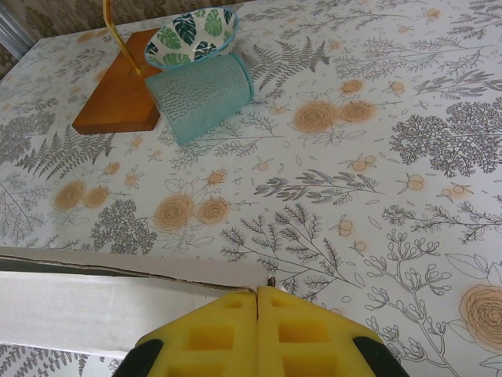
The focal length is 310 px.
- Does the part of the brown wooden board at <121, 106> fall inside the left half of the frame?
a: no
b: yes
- b: yes
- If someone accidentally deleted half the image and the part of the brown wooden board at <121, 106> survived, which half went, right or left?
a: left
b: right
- b: right
